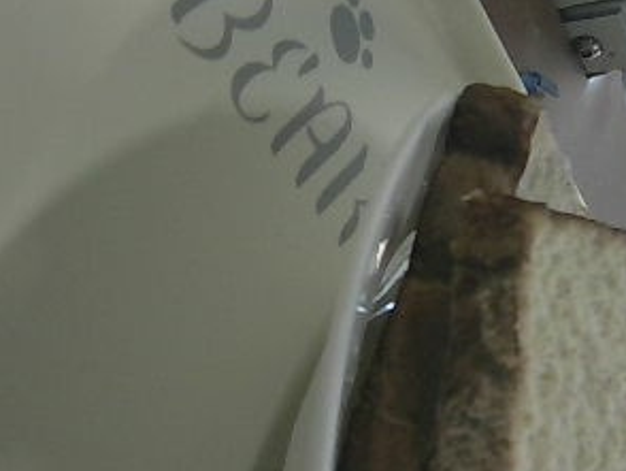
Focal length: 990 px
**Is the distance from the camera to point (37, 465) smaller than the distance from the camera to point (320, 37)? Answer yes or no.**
Yes

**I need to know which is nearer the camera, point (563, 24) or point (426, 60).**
Point (426, 60), I think.

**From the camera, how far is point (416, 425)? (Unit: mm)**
Point (416, 425) sits about 183 mm away.

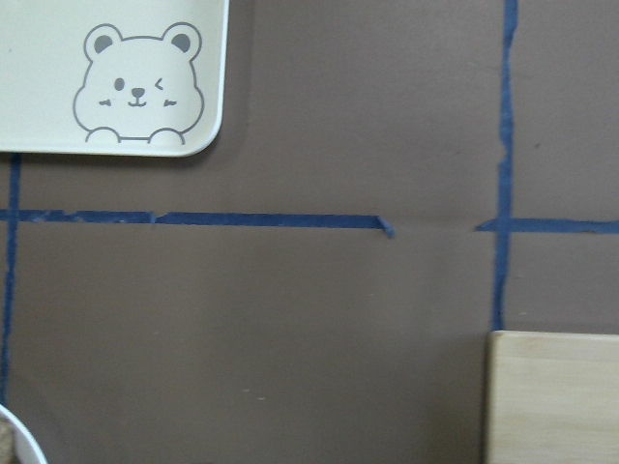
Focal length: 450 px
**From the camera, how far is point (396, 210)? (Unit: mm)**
Point (396, 210) sits about 343 mm away.

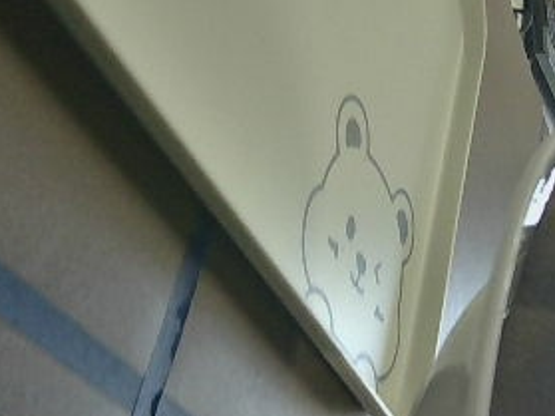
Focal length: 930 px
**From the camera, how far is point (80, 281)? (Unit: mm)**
Point (80, 281) sits about 226 mm away.

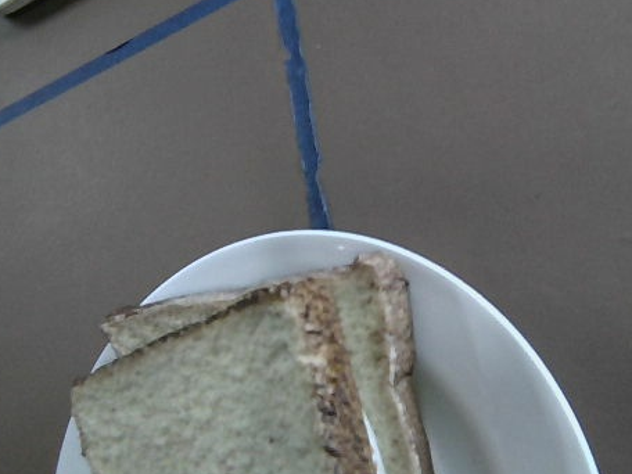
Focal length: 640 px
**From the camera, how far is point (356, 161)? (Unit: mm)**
Point (356, 161) sits about 262 mm away.

